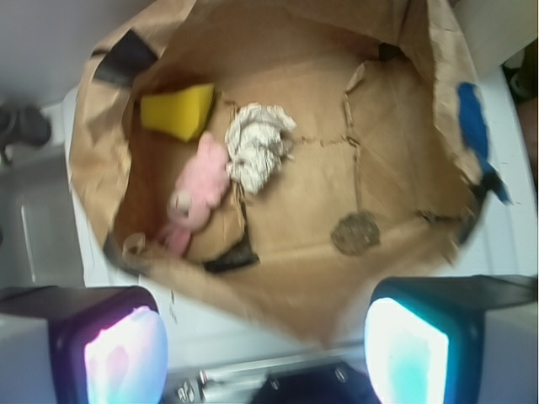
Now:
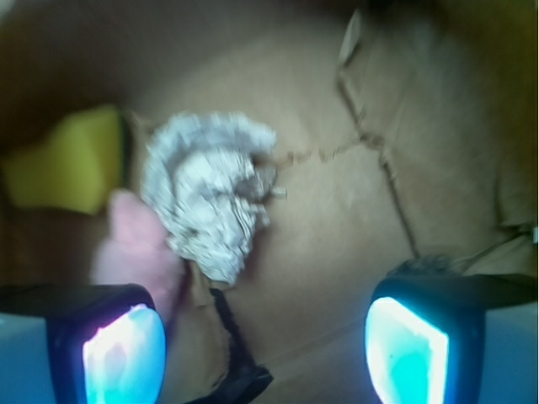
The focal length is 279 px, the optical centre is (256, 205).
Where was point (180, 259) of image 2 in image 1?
[229, 178]
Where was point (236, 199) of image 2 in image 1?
[268, 151]
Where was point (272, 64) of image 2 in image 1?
[308, 79]
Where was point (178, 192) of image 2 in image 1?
[242, 139]
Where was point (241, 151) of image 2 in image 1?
[276, 127]
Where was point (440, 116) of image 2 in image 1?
[400, 137]
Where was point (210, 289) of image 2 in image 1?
[240, 201]
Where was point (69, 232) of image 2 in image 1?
[162, 149]
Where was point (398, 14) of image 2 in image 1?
[395, 67]
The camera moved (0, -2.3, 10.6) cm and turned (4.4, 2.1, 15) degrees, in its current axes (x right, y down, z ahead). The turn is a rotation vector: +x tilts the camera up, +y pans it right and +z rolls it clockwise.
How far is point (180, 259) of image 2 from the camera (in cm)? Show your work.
Same point in image 1: (229, 178)
Lens distortion: small
Without the rotation = (229, 178) rotated by (-4.4, -2.1, -15) degrees = (216, 208)
Shift in y = 208 - 259 = -51 px
Pixels from centre = 208 - 205 = 3 px
Depth = (focal length × move down - pixels from centre × move ahead) / shift = (279 × (-2.3) - 3 × 10.6) / (-51) = (-641.7 - 31.8) / (-51) = -673.5 / (-51) = 13.2 cm
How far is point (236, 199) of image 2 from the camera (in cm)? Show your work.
Same point in image 1: (268, 151)
Lens distortion: small
Without the rotation = (268, 151) rotated by (-4.4, -2.1, -15) degrees = (246, 173)
Shift in y = 173 - 199 = -26 px
Pixels from centre = 173 - 205 = -32 px
Depth = (focal length × move down - pixels from centre × move ahead) / shift = (279 × (-2.3) - (-32) × 10.6) / (-26) = (-641.7 - (-339.2)) / (-26) = -302.5 / (-26) = 11.6 cm
